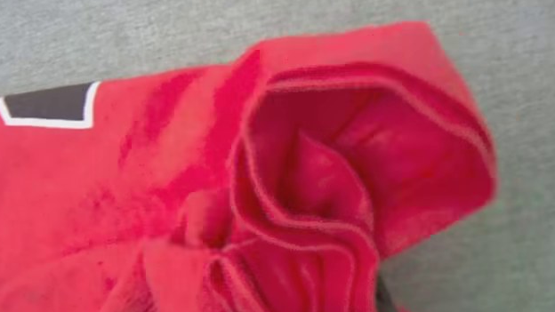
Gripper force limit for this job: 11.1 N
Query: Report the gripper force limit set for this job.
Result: The gripper force limit is 11.1 N.
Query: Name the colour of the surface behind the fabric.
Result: Grey
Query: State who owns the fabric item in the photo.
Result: Can't tell from the photo
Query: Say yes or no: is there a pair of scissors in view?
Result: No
Query: Tell me the distance from the viewpoint to the garment at <15, 248>. Use millimeters. Roughly is fine.
Result: approximately 157 mm
